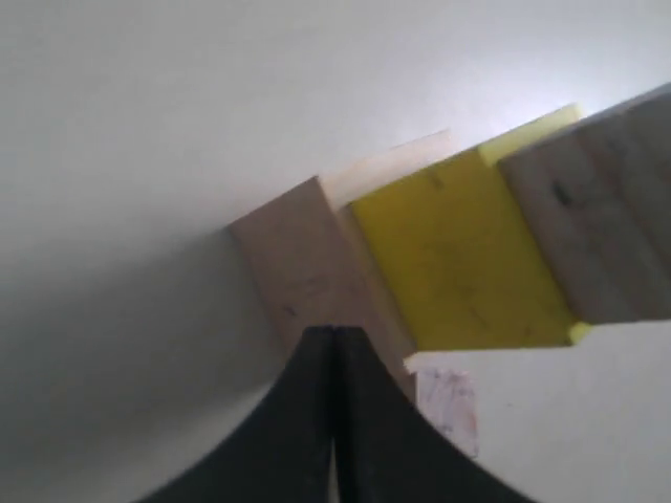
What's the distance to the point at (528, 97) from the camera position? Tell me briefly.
Roughly 0.413 metres from the viewpoint.
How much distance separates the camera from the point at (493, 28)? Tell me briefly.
0.406 metres or so.
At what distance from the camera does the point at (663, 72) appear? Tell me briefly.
Estimated at 0.586 metres.
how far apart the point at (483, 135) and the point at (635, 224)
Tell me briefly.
approx 0.264 metres
